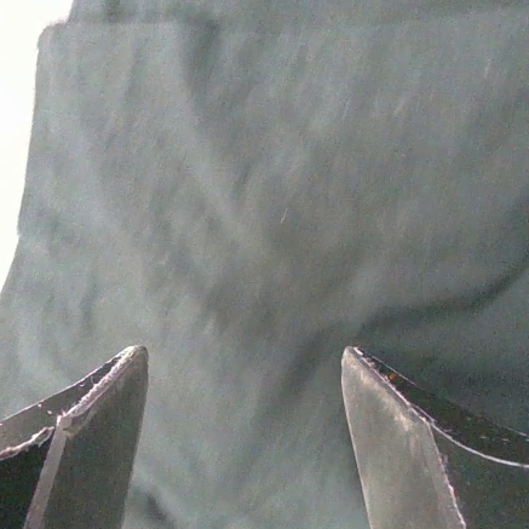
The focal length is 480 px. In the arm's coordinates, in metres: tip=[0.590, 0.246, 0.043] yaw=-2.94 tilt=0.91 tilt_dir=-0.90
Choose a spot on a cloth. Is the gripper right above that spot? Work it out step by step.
Cloth: at (272, 184)
Spot straight below the gripper: (278, 344)
Error right in the picture ≈ 0.000 m
Error up in the picture ≈ 0.056 m
Picture right, in the arm's axes = (cos(yaw), sin(yaw)) = (cos(-2.94), sin(-2.94)) = (-0.980, -0.200)
Picture up, in the arm's axes = (-sin(yaw), cos(yaw)) = (0.200, -0.980)
Move = error right × picture right + error up × picture up = 0.000 × (-0.980, -0.200) + 0.056 × (0.200, -0.980) = (0.011, -0.055) m
Goal = tip + move = (0.590, 0.246) + (0.011, -0.055) = (0.601, 0.191) m
Length of the move = √(0.011² + (-0.055)²) = 0.056 m
Lined up (within 0.02 m)? 0.056 ≥ 0.02, so no
